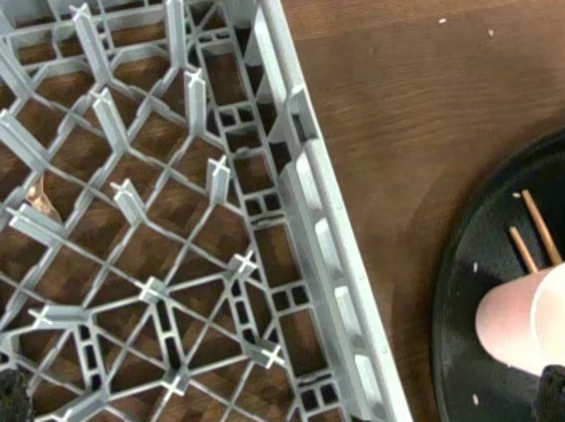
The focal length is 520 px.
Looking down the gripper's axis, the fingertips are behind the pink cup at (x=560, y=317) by 173 mm.
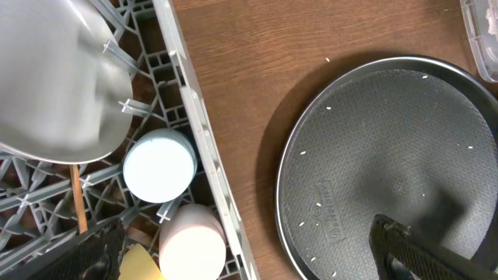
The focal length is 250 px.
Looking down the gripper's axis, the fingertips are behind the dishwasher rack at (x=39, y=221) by 146 mm.
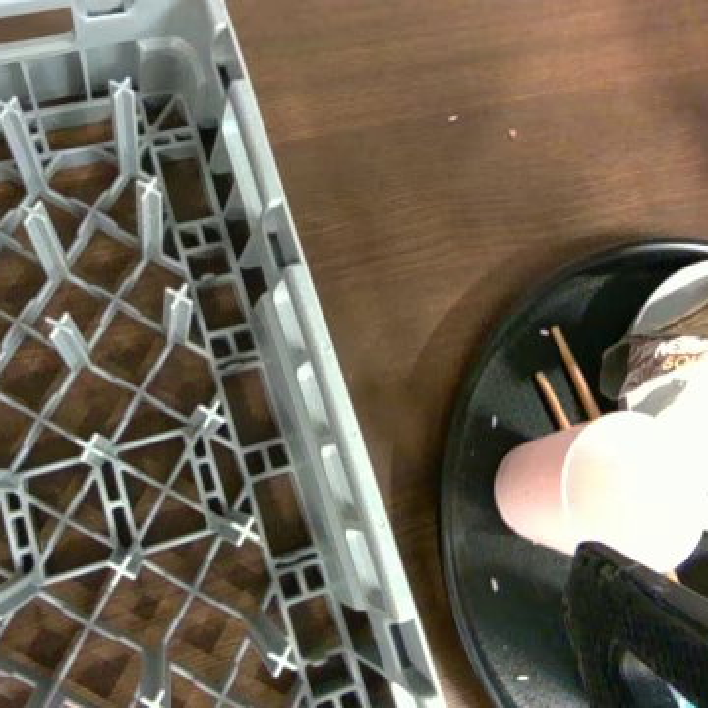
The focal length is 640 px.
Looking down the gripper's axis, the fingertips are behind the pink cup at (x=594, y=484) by 173 mm.
